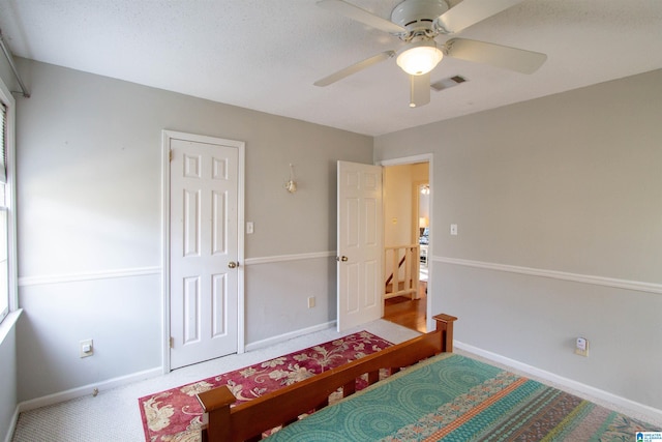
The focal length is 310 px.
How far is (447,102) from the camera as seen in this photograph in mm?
2869

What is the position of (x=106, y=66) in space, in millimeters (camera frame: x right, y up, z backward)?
(-1607, 1101, -2219)

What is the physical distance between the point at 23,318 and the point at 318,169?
2.79m

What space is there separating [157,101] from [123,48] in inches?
26.0

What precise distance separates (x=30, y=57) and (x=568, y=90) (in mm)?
3982

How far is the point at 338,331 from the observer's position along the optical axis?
12.0ft

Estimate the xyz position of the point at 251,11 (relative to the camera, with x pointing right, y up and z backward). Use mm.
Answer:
(-402, 1063, -1580)

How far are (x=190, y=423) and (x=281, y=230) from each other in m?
1.85

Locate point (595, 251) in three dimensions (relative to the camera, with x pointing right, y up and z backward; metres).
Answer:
(2.07, -0.23, -2.43)

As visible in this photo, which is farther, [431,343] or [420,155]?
[420,155]

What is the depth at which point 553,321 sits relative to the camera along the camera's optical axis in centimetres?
263

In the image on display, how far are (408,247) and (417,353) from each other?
363 cm

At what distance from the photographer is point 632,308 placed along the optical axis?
2.27m

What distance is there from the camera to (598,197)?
2.41 metres

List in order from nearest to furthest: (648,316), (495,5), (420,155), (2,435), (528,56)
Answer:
(495,5), (528,56), (2,435), (648,316), (420,155)

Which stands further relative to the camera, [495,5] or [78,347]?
[78,347]

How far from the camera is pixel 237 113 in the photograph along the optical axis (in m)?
3.03

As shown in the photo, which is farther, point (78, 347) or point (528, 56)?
point (78, 347)

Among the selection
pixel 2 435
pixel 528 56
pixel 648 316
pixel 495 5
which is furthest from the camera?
pixel 648 316

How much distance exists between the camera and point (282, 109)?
311 cm

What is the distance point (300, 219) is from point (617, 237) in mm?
2764

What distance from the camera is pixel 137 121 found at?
2.51 m

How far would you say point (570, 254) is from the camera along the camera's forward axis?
255 centimetres
